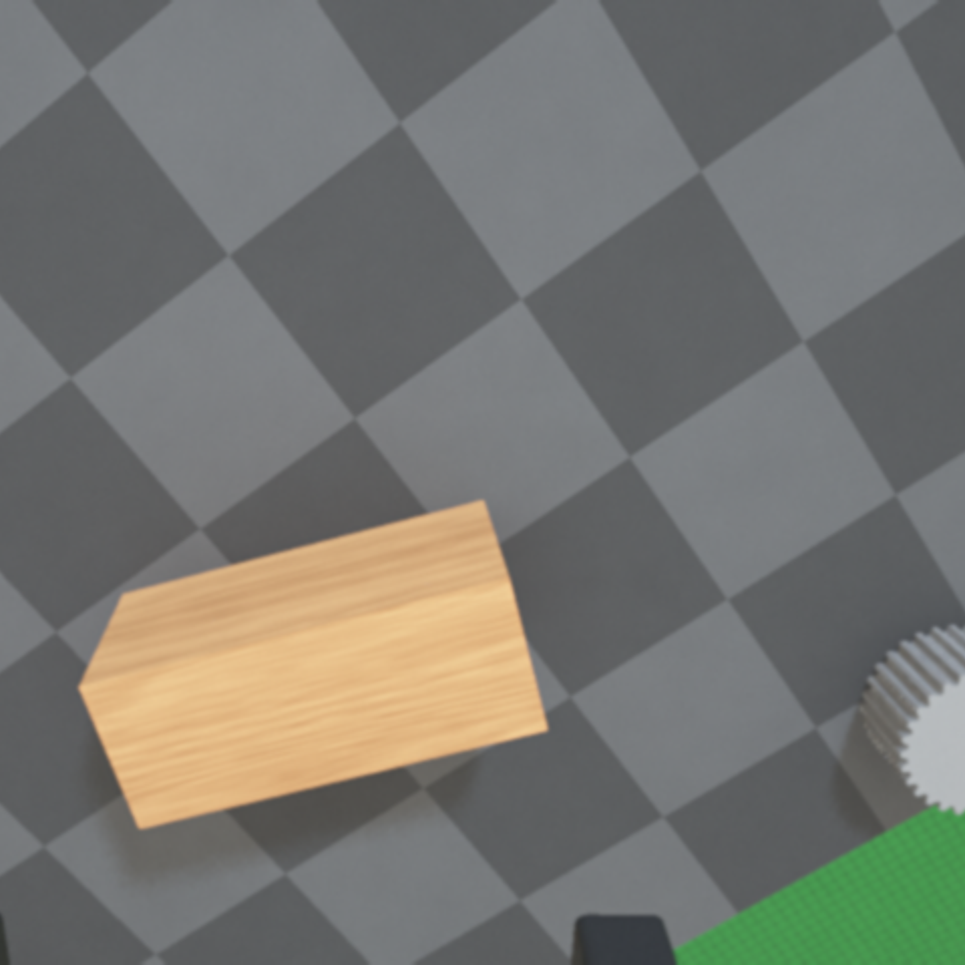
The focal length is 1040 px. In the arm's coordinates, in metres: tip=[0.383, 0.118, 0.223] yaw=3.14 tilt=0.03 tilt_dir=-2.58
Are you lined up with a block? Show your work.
Block: at (312, 666)
Going straight down, the gripper lands at: (325, 465)
Error right in the picture ≈ -0.002 m
Error up in the picture ≈ -0.032 m
Picture right, in the arm's axes = (cos(yaw), sin(yaw)) = (cos(3.14), sin(3.14)) = (-1.000, 0.002)
Picture up, in the arm's axes = (-sin(yaw), cos(yaw)) = (-0.002, -1.000)
Move = error right × picture right + error up × picture up = -0.002 × (-1.000, 0.002) + (-0.032) × (-0.002, -1.000) = (0.002, 0.032) m
Goal = tip + move = (0.383, 0.118) + (0.002, 0.032) = (0.385, 0.150) m
Length of the move = √(0.002² + 0.032²) = 0.032 m
Lined up (within 0.02 m)? 0.032 ≥ 0.02, so no
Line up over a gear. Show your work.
Gear: at (945, 716)
Going straight down, the gripper lands at: (325, 465)
Error right in the picture ≈ 0.161 m
Error up in the picture ≈ -0.062 m
Picture right, in the arm's axes = (cos(yaw), sin(yaw)) = (cos(3.14), sin(3.14)) = (-1.000, 0.002)
Picture up, in the arm's axes = (-sin(yaw), cos(yaw)) = (-0.002, -1.000)
Move = error right × picture right + error up × picture up = 0.161 × (-1.000, 0.002) + (-0.062) × (-0.002, -1.000) = (-0.161, 0.062) m
Goal = tip + move = (0.383, 0.118) + (-0.161, 0.062) = (0.222, 0.180) m
Length of the move = √((-0.161)² + 0.062²) = 0.173 m
Lined up before the move (within 0.02 m)? 0.173 ≥ 0.02, so no
